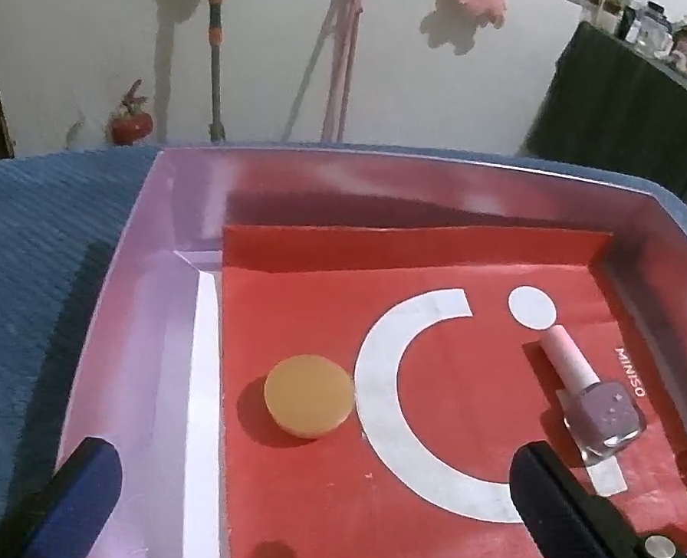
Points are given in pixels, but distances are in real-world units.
Operator: Distance between the spot at pixel (49, 169) and the spot at pixel (249, 149) please
Robot: Approximately 0.7 feet.
Operator: Depth of the spot at pixel (153, 73) from the viewer?
Robot: Approximately 4.0 feet.
Operator: Depth reading at the spot at pixel (563, 109)?
Robot: Approximately 4.7 feet.
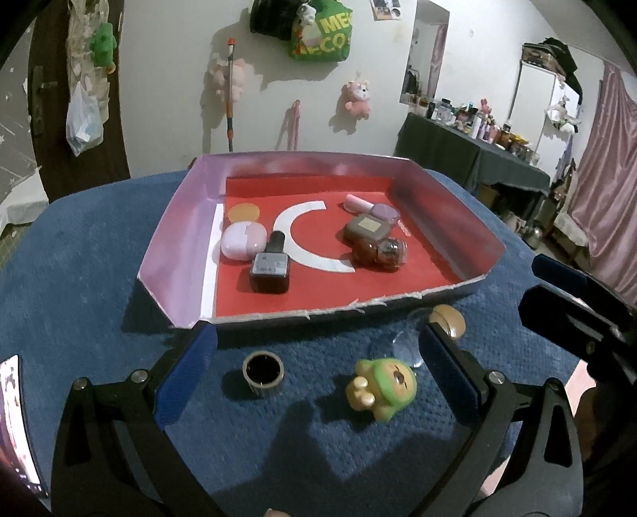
Operator: Distance between the spot at pixel (316, 440) and the spot at pixel (188, 354) please
Robot: Approximately 0.4 feet.
Operator: Depth of the spot at pixel (140, 151) from the viewer?
Robot: Approximately 3.7 feet.
Operator: Depth reading at the spot at pixel (188, 354)?
Robot: Approximately 0.3 feet.
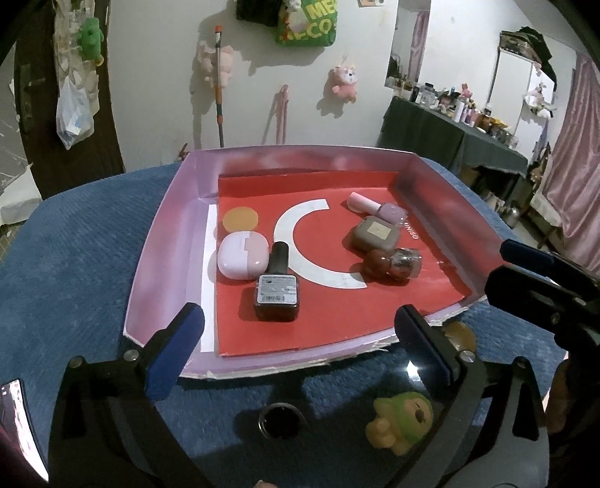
Operator: Distance between the spot at pixel (270, 91) and the spot at pixel (162, 255) please
Robot: Approximately 4.4 feet.
Operator: Depth of the spot at pixel (338, 280) from the viewer?
Robot: Approximately 0.7 feet.
Operator: Depth reading at the spot at pixel (162, 255)?
Robot: Approximately 0.5 feet.
